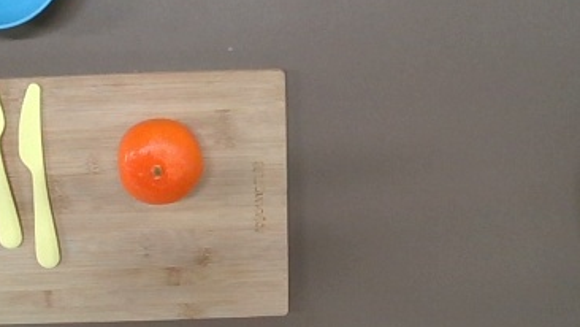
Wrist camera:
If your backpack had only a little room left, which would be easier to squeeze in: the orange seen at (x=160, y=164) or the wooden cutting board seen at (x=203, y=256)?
the orange

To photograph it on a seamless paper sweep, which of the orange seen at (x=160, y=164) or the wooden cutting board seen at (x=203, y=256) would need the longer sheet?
the wooden cutting board

